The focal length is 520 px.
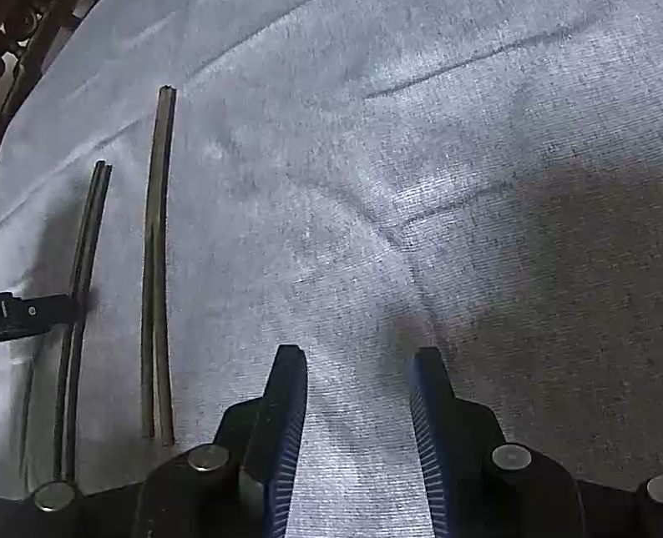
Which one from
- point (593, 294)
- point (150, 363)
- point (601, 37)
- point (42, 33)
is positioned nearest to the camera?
point (593, 294)

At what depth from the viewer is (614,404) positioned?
142 mm

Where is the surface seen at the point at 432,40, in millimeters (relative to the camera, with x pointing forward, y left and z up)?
(233, -50, 113)

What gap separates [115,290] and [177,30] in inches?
9.30

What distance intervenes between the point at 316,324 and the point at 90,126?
0.341 meters

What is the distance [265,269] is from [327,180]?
0.169 feet

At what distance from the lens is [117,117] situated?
396 millimetres

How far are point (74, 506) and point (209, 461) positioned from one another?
0.083 feet

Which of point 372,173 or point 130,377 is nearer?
point 372,173

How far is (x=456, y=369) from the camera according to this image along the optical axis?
0.578ft

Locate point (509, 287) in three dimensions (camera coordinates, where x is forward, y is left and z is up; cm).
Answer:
(17.5, -6.3, -0.7)

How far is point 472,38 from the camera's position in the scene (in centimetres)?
22.0

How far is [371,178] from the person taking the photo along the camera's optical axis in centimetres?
22.5

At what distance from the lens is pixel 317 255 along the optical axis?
0.227 meters

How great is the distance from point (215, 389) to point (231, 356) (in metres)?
0.018

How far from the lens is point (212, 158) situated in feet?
0.970

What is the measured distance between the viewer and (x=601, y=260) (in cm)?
15.9

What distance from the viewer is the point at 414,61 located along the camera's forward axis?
235 mm

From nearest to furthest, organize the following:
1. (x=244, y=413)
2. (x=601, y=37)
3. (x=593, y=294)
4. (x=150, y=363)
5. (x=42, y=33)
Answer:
(x=244, y=413), (x=593, y=294), (x=601, y=37), (x=150, y=363), (x=42, y=33)

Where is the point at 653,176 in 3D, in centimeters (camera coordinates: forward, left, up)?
(15.6, -11.6, 3.1)

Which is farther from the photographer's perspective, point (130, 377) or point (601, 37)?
point (130, 377)

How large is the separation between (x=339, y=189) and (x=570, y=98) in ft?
0.363

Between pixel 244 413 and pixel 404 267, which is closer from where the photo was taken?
pixel 244 413
